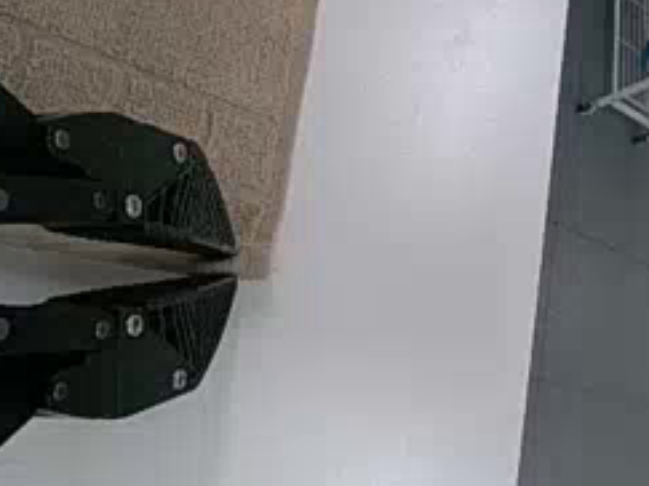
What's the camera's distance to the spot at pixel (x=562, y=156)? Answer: Approx. 145.6 cm
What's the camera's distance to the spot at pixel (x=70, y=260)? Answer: Approx. 20.2 cm
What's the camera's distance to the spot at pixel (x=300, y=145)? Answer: Approx. 24.5 cm
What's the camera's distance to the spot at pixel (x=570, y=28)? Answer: Approx. 155.6 cm
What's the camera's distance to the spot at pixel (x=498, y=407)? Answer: Approx. 26.2 cm
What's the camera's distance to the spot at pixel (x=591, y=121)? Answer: Approx. 153.4 cm
